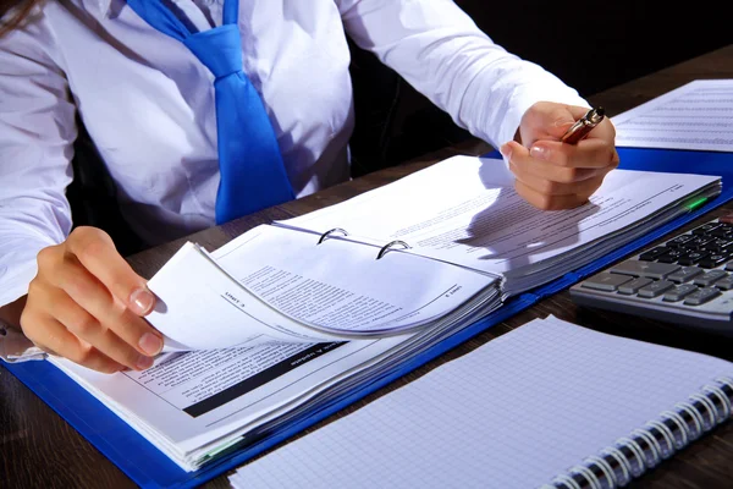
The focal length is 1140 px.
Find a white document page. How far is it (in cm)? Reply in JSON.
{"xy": [492, 212], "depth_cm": 89.6}
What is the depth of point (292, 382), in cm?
69.9
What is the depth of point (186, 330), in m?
0.723
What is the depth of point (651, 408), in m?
0.603
